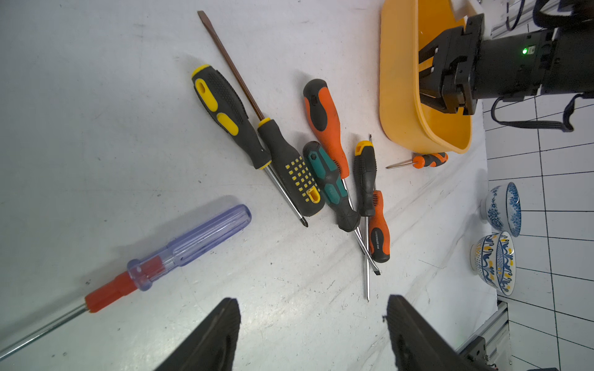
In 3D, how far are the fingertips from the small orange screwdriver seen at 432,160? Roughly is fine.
About 332 mm.
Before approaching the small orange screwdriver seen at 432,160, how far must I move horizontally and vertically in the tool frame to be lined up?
Right 207 mm / down 31 mm.
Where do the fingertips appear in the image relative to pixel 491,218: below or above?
Below.
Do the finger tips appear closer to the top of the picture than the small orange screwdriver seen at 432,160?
No.
